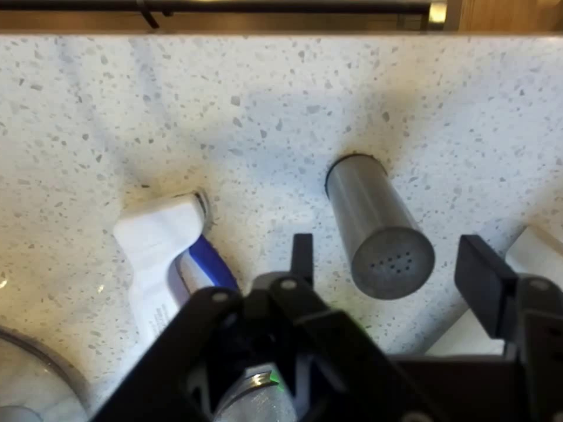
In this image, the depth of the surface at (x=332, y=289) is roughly 25.9 cm.
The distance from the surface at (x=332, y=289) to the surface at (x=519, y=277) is 14.3 cm.
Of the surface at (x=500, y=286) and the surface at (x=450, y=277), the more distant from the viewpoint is the surface at (x=450, y=277).
